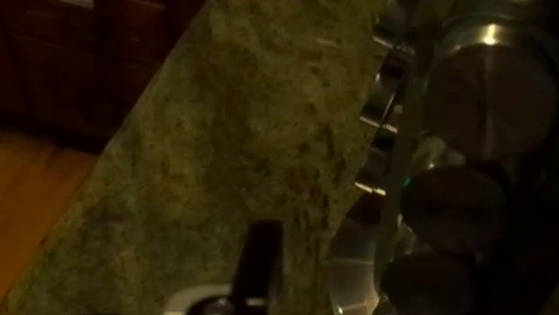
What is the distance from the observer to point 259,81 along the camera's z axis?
57.7 cm

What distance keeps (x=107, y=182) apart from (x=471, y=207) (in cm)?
31.4

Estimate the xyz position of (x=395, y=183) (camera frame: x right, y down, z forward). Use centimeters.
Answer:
(5.3, 1.2, 30.4)

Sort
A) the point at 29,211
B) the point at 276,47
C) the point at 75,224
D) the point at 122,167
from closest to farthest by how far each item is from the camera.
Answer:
1. the point at 75,224
2. the point at 122,167
3. the point at 276,47
4. the point at 29,211

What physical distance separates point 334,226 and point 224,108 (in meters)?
0.144

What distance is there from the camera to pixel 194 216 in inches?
18.89

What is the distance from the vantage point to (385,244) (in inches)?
12.98

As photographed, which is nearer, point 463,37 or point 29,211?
point 463,37

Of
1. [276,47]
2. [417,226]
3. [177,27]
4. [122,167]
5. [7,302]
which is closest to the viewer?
[417,226]

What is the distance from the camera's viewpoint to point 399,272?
0.979ft

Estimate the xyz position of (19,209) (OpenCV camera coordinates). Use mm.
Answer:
(-593, 120, 1596)

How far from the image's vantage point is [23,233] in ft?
5.095

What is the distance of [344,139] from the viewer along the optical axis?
53.7 cm

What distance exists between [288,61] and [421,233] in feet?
1.154

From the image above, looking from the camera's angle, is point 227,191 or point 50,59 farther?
point 50,59

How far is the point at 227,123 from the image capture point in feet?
1.785

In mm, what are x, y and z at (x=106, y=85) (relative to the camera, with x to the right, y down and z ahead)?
(-365, -152, 1472)

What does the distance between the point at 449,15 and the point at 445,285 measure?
125 millimetres

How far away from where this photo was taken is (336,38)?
62.2cm

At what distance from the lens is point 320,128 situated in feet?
1.784

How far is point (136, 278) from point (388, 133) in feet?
0.619

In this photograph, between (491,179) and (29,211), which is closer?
(491,179)

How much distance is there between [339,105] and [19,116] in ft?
4.201
